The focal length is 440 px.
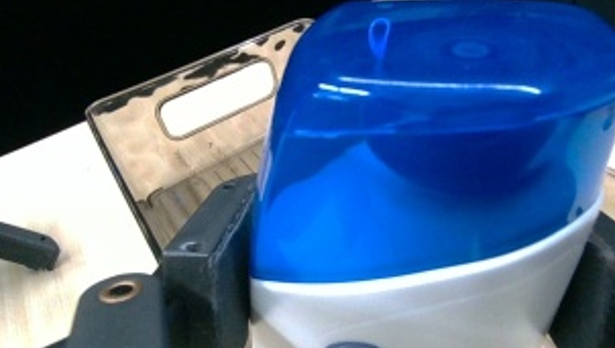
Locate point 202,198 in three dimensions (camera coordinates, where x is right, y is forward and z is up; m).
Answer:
(-0.069, 0.304, -0.016)

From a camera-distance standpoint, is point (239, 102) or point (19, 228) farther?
point (239, 102)

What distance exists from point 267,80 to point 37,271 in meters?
0.229

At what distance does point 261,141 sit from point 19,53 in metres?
0.675

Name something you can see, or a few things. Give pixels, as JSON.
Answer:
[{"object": "white shampoo bottle", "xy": [424, 235]}]

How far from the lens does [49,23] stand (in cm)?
80.0

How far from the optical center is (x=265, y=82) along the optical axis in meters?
0.406

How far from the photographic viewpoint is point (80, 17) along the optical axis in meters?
0.818

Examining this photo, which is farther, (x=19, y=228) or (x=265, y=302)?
(x=19, y=228)

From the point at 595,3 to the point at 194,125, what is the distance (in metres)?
1.155

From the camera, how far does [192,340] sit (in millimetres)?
73

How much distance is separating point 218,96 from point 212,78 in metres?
0.099

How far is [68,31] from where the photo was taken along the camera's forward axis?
0.821 m

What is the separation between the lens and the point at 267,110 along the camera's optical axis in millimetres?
332

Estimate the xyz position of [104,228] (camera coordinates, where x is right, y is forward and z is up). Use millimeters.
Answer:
(-133, 304, -36)

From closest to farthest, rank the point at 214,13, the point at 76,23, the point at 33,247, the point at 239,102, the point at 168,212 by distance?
the point at 33,247 < the point at 168,212 < the point at 239,102 < the point at 76,23 < the point at 214,13

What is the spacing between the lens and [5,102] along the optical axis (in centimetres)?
82.4

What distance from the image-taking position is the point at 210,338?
0.239 ft
